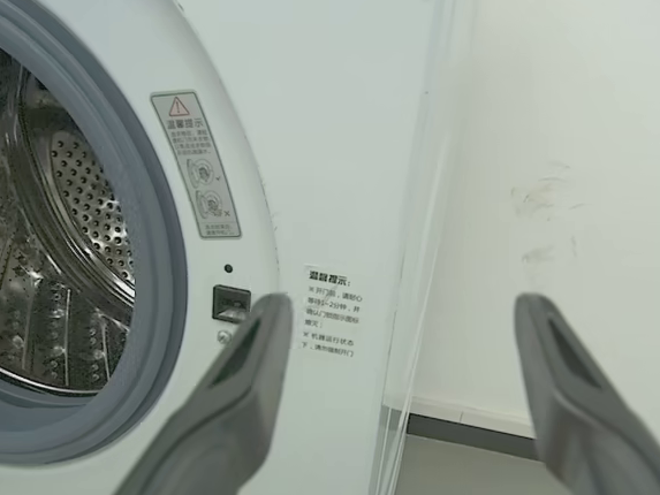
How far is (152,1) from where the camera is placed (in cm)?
30.4

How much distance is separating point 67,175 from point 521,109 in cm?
65.5

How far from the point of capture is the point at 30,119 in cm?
78.1

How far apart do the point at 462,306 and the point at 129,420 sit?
2.193 ft

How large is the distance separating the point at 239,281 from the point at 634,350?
31.43 inches

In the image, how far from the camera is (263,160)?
297mm

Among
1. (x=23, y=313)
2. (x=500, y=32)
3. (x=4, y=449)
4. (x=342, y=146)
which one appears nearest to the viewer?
(x=342, y=146)

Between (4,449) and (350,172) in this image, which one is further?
(4,449)

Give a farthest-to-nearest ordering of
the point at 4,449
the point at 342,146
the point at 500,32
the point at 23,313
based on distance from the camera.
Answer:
the point at 500,32 → the point at 23,313 → the point at 4,449 → the point at 342,146

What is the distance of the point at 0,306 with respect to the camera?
0.723 meters

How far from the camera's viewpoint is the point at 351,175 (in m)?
0.287

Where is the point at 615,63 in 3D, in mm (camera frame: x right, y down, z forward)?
(414, -269, 795)

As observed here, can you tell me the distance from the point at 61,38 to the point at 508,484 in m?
0.902

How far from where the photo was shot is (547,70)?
82.5 cm

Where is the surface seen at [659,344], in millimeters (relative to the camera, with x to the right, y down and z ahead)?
(544, 160, 877)

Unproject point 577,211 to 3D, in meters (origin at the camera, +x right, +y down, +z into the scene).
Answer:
(0.390, -0.059, 0.863)

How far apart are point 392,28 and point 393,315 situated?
143 millimetres

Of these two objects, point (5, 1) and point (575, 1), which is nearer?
point (5, 1)

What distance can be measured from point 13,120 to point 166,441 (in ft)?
2.647

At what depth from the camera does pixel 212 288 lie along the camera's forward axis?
1.153 feet

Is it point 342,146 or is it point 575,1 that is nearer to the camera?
point 342,146

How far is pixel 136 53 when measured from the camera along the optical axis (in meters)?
0.320

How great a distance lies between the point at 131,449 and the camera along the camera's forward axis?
40.5 cm
